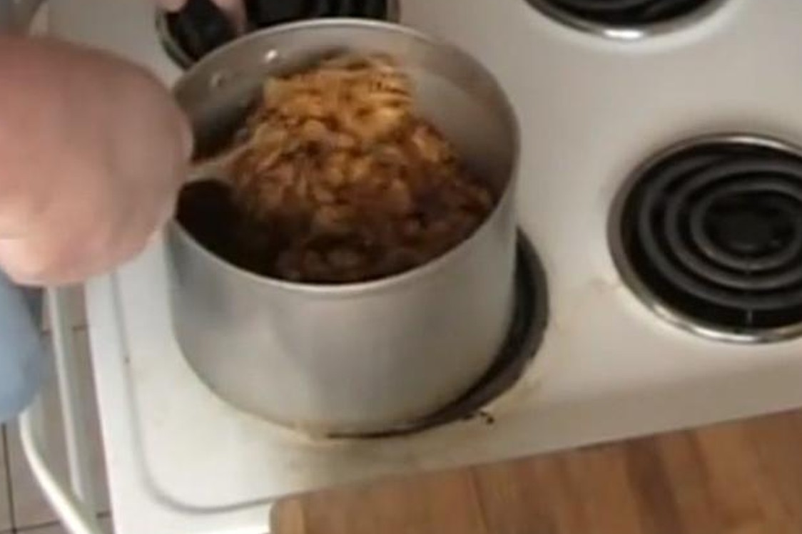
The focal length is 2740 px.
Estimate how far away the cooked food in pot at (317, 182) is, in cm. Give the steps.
Edge pixels: (194, 238), (407, 75)
Actual size ≈ 18.6 cm
Size in pixels = √((407 − 194)² + (238 − 75)²) = 268 px
Distance = focal length × actual size / size in pixels = 2740 × 18.6 / 268 = 190.2 cm
